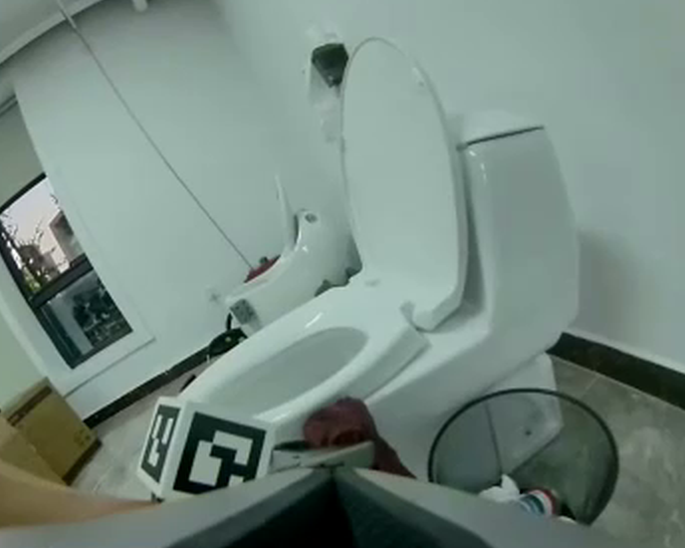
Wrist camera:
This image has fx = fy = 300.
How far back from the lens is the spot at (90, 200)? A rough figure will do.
1.69m
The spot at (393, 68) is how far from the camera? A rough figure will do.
0.40m
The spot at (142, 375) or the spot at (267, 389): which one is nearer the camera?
The spot at (267, 389)
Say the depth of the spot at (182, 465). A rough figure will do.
0.15m
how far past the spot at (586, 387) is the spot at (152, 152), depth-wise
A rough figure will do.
1.19m
